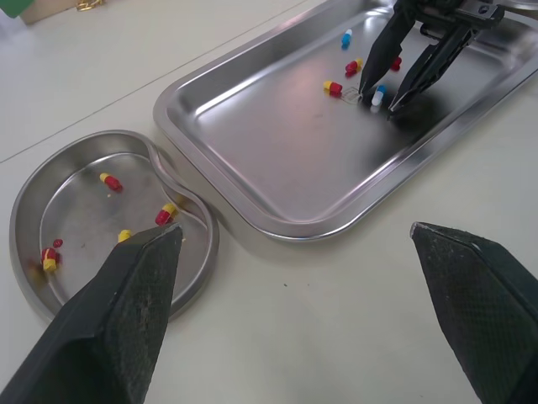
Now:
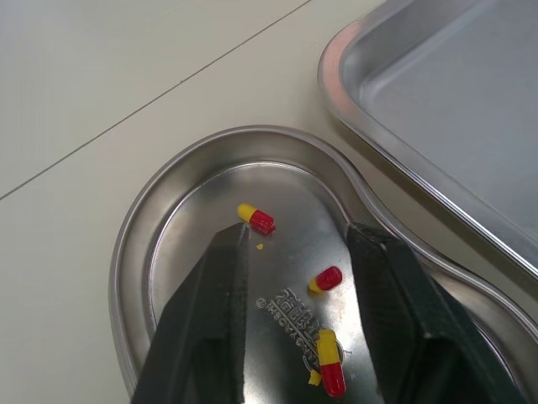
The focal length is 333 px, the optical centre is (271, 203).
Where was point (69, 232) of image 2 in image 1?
[3, 195]
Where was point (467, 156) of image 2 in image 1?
[235, 147]
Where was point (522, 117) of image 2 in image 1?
[273, 126]
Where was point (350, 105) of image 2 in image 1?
[164, 119]
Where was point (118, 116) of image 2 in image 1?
[49, 133]
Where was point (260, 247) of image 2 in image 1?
[109, 195]
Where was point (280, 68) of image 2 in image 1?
[151, 104]
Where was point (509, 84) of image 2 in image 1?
[274, 109]
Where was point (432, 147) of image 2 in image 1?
[217, 143]
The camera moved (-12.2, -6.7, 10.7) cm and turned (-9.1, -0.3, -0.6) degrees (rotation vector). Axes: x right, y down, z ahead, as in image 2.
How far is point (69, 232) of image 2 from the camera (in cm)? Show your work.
Match in image 1: (3, 195)
Lens distortion: small
Without the rotation = (3, 195) rotated by (9.1, 0.3, 0.6) degrees = (2, 139)
Shift in y = 139 − 232 = -93 px
Pixels from centre = 139 − 203 = -64 px
Depth = (focal length × move down − pixels from centre × move ahead) ÷ shift = (333 × (-6.7) − (-64) × 10.7) ÷ (-93) = (-2231.1 − (-684.8)) ÷ (-93) = -1546.3 ÷ (-93) = 16.6 cm
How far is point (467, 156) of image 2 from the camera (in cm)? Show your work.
Match in image 1: (235, 147)
Lens distortion: small
Without the rotation = (235, 147) rotated by (9.1, 0.3, 0.6) degrees = (236, 90)
Shift in x = 236 − 467 = -231 px
Pixels from centre = 236 − 271 = -35 px
Depth = (focal length × move right − pixels from centre × move ahead) ÷ shift = (333 × (-12.2) − (-35) × 10.7) ÷ (-231) = (-4062.6 − (-374.5)) ÷ (-231) = -3688.1 ÷ (-231) = 16.0 cm
